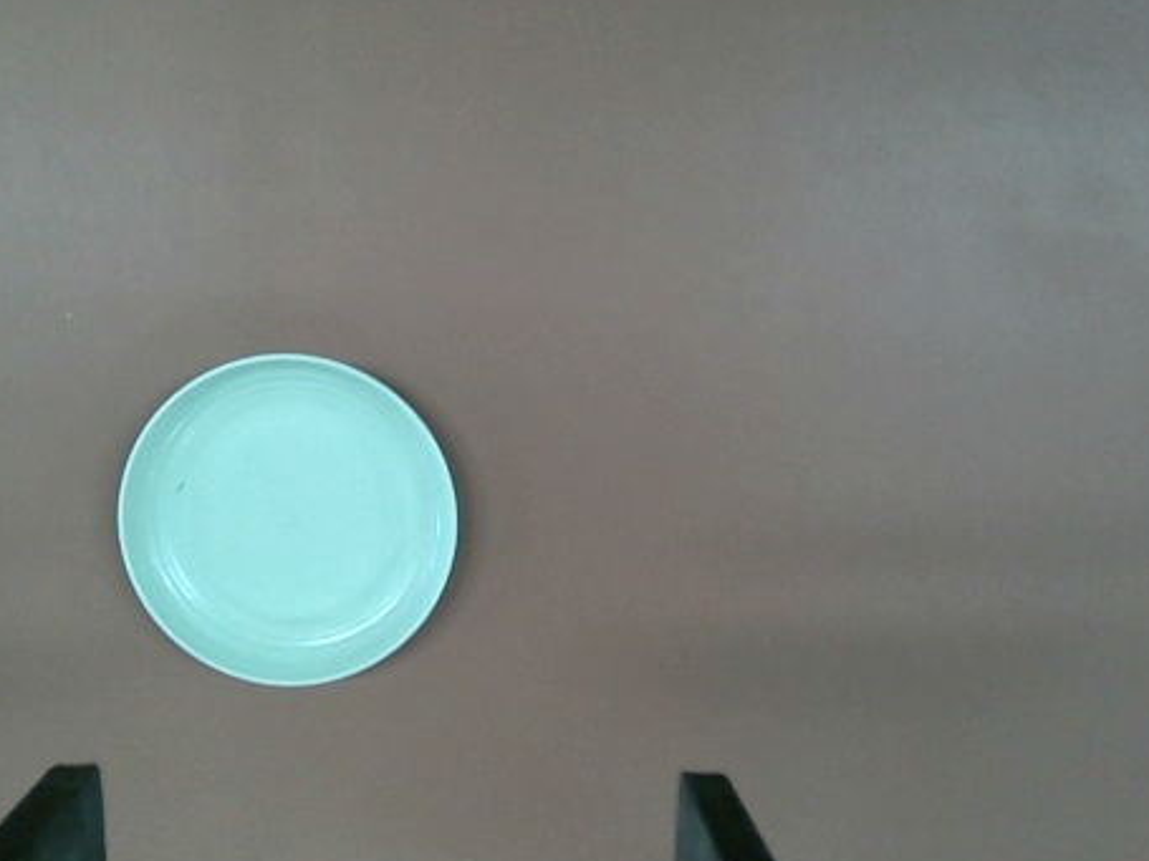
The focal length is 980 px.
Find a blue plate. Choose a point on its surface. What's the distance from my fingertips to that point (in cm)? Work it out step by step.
Where the fingertips would meet: at (399, 794), depth ≈ 16.4 cm
Blue plate: at (286, 486), depth ≈ 59.0 cm
Forward = object depth - fingertip depth = 59.0 - 16.4 = 42.6 cm
Right of the fingertips ≈ -9.6 cm
Down from the fingertips ≈ -3.1 cm
Total distance = √(forward² + right² + down²) = √(42.6² + (-9.6)² + (-3.1)²) = 43.8 cm
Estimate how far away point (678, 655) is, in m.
0.61
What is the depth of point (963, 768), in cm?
61.8
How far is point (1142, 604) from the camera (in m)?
0.60
